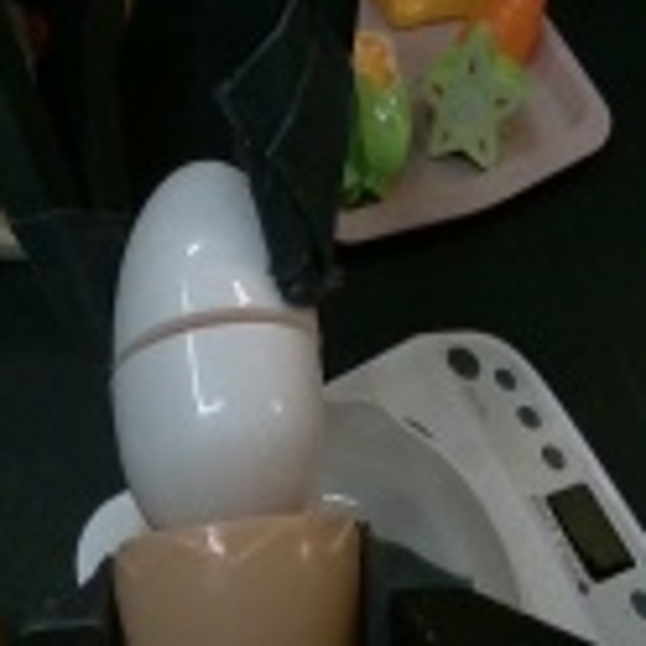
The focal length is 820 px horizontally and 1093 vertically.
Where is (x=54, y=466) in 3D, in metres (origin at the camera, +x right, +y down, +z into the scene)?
(-0.108, 0.043, 0.316)

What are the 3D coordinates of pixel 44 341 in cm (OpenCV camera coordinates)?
(-12.1, 0.6, 34.7)

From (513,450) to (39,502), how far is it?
0.18m

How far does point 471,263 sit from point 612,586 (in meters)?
0.13

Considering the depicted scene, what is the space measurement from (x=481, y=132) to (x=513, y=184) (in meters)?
0.03

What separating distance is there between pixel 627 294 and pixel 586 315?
2.0 cm

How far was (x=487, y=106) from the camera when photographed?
40.2cm

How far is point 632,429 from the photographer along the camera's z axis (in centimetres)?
33.1

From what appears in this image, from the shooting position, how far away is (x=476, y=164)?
394 millimetres

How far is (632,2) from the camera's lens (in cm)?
46.0

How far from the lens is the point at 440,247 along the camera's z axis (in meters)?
0.38

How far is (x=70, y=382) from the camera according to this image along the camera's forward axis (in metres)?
0.34

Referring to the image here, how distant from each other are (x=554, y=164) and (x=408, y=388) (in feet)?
0.40

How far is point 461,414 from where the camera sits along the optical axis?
0.32 meters

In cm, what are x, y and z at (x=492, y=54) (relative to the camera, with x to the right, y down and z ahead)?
(7.8, -9.4, 41.2)

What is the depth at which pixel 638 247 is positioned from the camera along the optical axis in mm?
377

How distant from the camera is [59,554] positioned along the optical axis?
0.30 m

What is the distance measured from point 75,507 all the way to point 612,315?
0.23 metres
